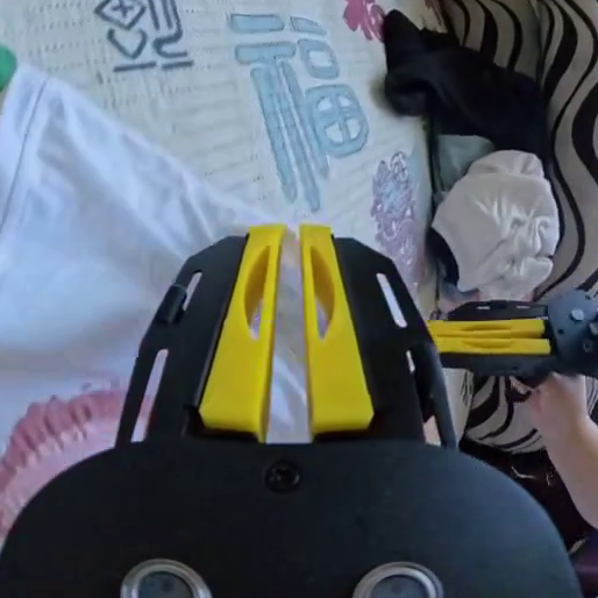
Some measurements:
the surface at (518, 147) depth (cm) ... 43.5
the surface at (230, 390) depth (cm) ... 7.3
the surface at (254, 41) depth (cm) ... 20.8
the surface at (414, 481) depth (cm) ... 5.3
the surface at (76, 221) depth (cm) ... 14.7
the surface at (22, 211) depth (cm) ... 12.9
